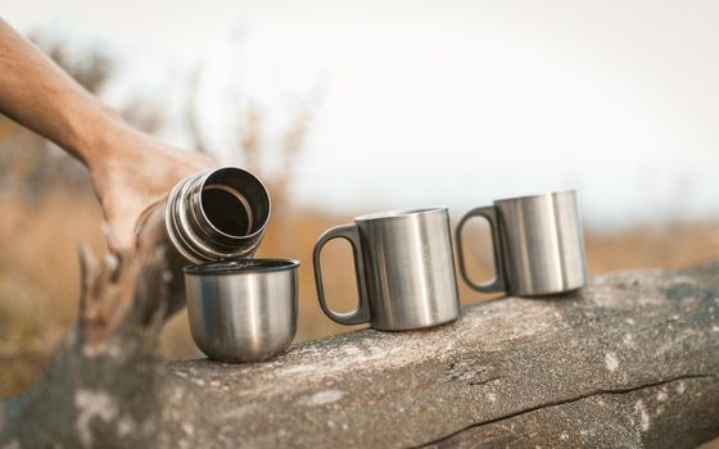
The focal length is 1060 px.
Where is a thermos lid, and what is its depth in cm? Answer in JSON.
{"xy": [240, 267], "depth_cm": 68.9}
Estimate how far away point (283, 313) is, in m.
0.67
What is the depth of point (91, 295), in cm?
59.5
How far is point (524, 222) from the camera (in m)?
0.80
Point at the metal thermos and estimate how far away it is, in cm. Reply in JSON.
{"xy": [212, 222], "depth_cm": 74.4}
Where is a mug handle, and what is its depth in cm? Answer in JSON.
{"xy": [358, 271], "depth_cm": 74.0}
